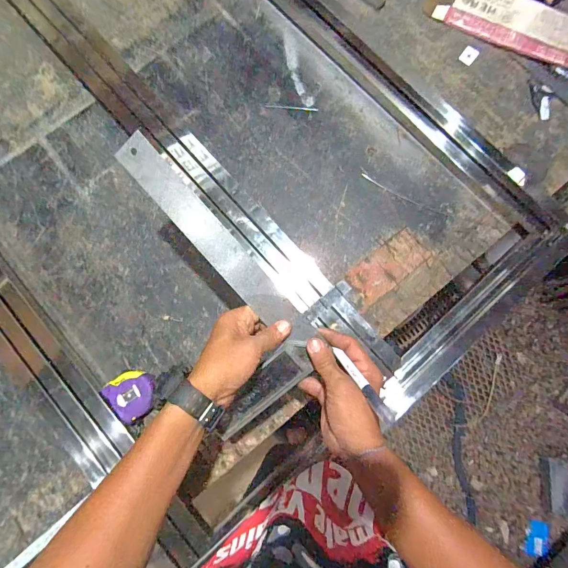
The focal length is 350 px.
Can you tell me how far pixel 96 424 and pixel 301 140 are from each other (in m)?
0.585

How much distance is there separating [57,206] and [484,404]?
4.786ft

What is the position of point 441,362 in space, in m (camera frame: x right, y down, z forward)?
(0.242, 0.119, 0.530)

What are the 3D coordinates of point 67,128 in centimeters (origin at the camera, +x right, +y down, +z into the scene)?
(-41.1, -29.6, 66.4)

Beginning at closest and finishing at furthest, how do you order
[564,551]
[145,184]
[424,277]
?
[145,184]
[424,277]
[564,551]

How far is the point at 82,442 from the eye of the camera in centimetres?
54.6

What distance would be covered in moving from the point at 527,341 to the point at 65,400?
4.831 feet

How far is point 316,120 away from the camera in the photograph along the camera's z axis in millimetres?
646

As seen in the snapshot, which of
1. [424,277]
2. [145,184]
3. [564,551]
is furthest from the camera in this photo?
[564,551]

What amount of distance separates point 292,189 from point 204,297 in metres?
0.249

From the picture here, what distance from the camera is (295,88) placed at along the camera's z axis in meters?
0.661

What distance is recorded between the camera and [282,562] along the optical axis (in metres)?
0.292

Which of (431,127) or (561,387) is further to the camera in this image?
(561,387)

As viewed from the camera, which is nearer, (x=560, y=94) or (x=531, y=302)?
(x=560, y=94)

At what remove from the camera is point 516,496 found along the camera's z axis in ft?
4.082

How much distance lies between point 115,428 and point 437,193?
65.7 cm

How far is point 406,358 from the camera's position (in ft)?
1.817

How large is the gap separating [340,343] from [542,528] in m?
1.414

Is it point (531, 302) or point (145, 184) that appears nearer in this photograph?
point (145, 184)

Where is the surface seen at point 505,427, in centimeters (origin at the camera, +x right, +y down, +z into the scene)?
(82.3, 53.0, 128.5)

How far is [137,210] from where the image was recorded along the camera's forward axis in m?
0.626

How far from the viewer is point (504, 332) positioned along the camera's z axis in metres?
1.312

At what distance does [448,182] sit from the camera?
2.032ft
